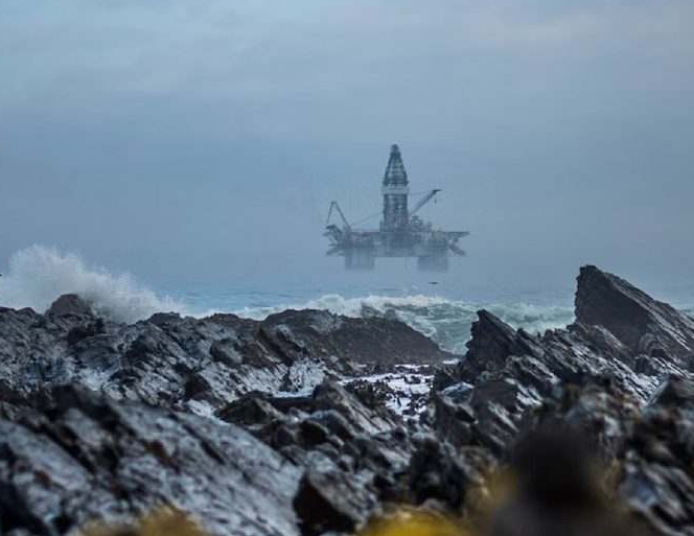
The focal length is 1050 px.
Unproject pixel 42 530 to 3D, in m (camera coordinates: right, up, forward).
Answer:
(-7.68, -6.62, 26.77)

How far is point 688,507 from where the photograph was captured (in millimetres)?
24301

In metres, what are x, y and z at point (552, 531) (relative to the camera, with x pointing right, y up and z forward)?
(1.67, -2.15, 8.55)

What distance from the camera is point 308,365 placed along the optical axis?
7561 centimetres

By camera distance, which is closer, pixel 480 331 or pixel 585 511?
pixel 585 511

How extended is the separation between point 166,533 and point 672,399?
30.1m

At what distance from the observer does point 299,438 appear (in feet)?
127

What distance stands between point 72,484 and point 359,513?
7.81 m

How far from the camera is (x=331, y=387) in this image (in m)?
47.9

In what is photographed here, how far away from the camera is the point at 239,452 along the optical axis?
33.9 meters

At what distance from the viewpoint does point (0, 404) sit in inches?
2001

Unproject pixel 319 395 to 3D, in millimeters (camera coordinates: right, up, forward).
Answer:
(-1231, -5711, 47021)

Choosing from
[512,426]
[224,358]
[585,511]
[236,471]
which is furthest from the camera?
[224,358]

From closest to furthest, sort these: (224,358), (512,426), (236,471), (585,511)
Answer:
(585,511), (236,471), (512,426), (224,358)

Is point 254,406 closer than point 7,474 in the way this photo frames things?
No

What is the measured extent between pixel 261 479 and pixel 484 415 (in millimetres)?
14271

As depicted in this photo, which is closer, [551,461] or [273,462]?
[551,461]

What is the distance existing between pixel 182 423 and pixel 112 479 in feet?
16.3

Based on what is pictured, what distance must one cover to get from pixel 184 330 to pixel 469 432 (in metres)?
33.5

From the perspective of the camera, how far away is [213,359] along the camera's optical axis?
65753mm

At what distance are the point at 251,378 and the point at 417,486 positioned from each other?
36120 millimetres

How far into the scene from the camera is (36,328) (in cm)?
7855

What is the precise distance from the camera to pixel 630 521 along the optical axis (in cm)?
2217
